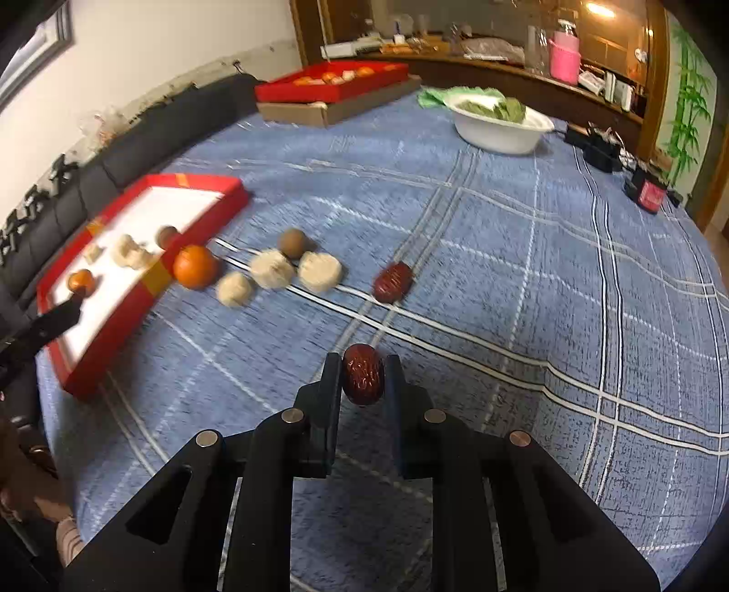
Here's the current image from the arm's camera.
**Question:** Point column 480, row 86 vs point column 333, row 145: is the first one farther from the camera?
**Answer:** Yes

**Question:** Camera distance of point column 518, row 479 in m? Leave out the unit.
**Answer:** 0.049

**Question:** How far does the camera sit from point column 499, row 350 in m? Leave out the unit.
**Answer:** 0.141

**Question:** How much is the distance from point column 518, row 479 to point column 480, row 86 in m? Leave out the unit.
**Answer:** 0.861

